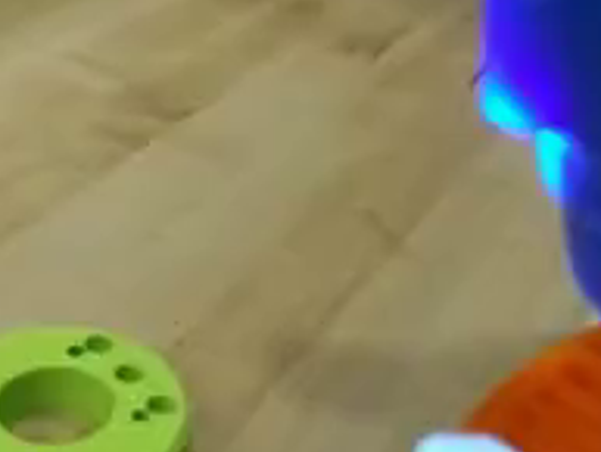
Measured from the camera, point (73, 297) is 18 in away.
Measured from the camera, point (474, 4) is 30 in away.
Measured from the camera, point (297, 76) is 25 in away.
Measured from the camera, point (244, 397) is 16 in away.
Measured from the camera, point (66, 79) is 24 in away.
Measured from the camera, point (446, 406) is 16 in away.
